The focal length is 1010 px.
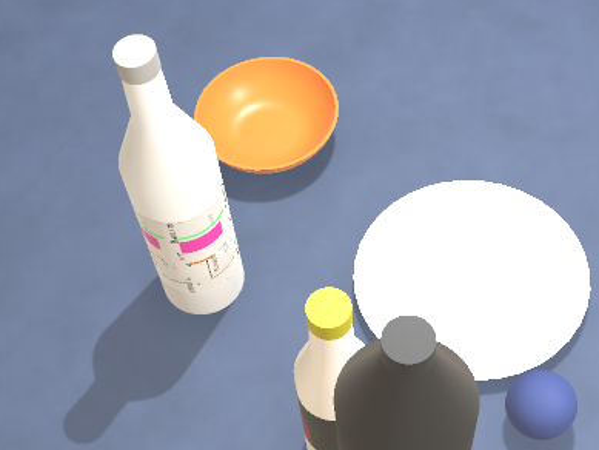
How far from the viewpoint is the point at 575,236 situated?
3.002 ft

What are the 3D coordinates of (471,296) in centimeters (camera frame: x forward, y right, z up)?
(90.1, 15.4, -6.4)

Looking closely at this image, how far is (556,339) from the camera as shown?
2.823 ft

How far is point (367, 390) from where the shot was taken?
573mm

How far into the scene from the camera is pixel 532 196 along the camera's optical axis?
37.12 inches

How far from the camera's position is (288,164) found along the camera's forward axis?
0.957 meters

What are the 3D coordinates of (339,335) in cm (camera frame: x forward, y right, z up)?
(64.9, 2.6, -7.1)

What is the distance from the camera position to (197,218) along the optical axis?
2.614 ft

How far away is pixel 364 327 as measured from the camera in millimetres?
897

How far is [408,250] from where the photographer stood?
0.932 m

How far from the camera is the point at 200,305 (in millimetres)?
903
